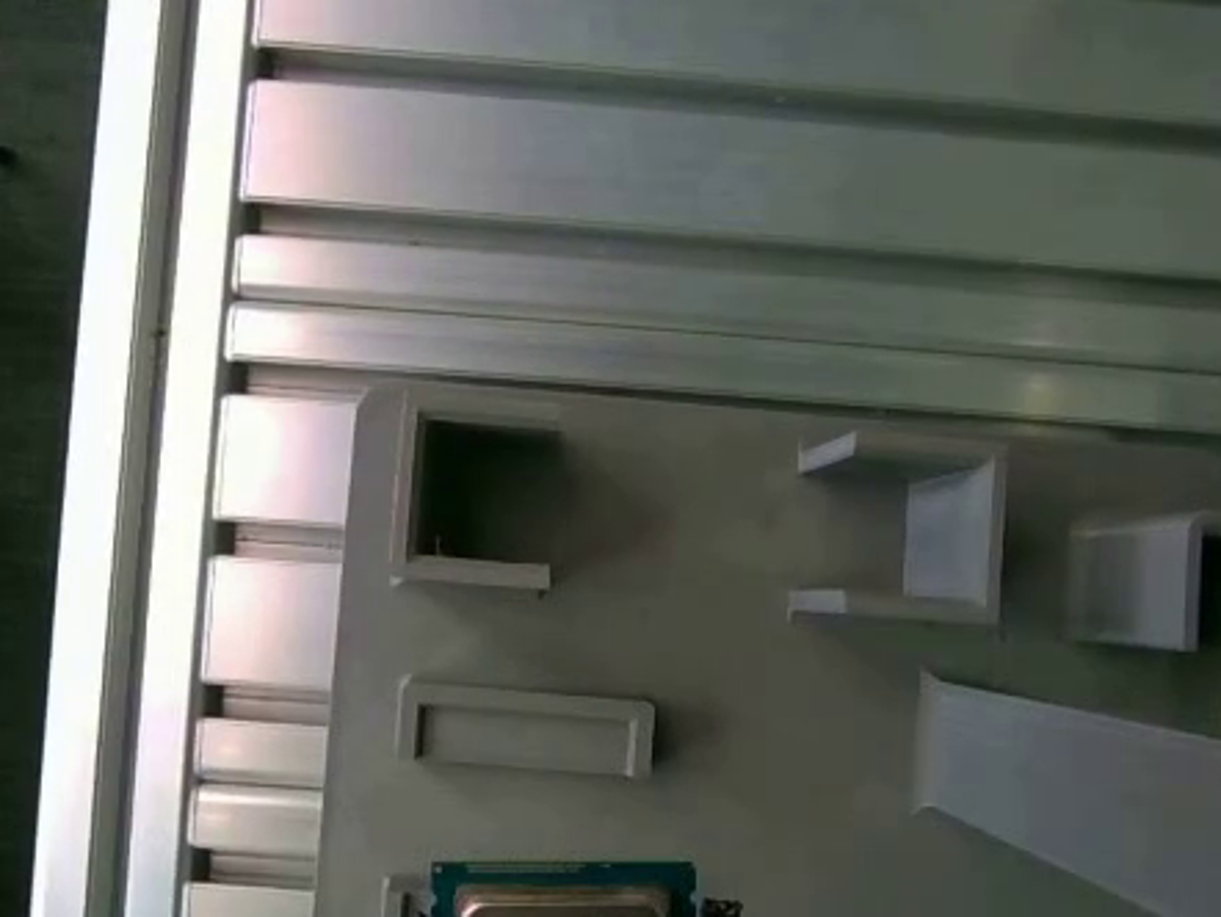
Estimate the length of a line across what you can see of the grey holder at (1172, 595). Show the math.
Actual size ≈ 2.9 cm
Opposite edges: (1190, 649), (1200, 511)
Size in pixels = √((1200 − 1190)² + (649 − 511)²) = 138 px
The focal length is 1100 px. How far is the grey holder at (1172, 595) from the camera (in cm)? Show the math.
Distance = focal length × actual size / size in pixels = 1100 × 2.9 / 138 = 23.1 cm
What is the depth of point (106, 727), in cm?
26.8
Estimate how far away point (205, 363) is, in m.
0.270
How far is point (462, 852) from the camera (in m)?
0.258
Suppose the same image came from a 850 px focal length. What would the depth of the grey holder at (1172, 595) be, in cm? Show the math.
Distance = focal length × actual size / size in pixels = 850 × 2.9 / 138 = 17.9 cm
